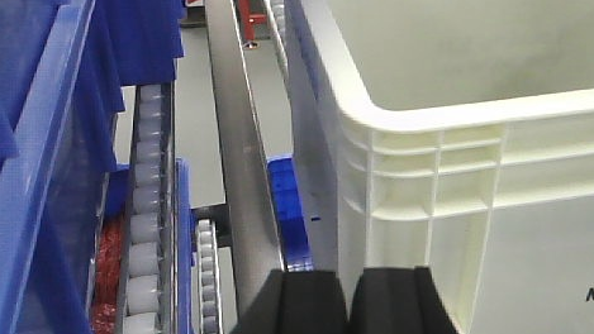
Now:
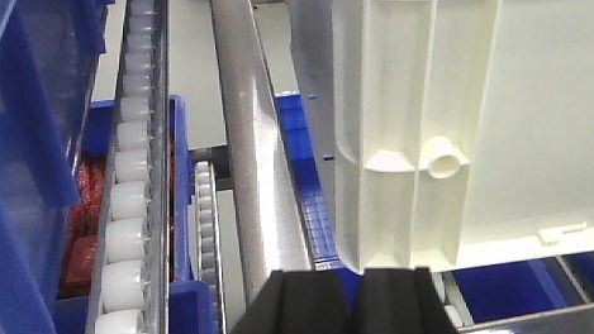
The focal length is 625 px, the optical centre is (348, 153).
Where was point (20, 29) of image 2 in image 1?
[49, 219]
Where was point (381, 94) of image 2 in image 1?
hidden
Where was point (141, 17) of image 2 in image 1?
[149, 120]
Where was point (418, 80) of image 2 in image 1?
hidden
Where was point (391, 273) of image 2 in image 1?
on the gripper
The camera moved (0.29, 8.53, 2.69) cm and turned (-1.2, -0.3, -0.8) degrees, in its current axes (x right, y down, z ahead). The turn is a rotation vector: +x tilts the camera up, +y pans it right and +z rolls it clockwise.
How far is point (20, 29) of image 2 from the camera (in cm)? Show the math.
Match in image 1: (49, 219)
Lens distortion: small
With the camera's turn undone = (49, 219) rotated by (1.2, 0.3, 0.8) degrees = (53, 202)
Parallax in y = 202 − 29 = 173 px
Pixels from centre = 202 − 153 = 49 px
Depth = (focal length × move down − pixels from centre × move ahead) / parallax = (625 × 8.53 − 49 × 2.69) / 173 = (5331.25 − 131.81) / 173 = 5199.44 / 173 = 30.1 cm
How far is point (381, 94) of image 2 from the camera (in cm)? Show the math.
Match in image 1: hidden, so can't triangulate
Estimated depth ≈ 28.2 cm
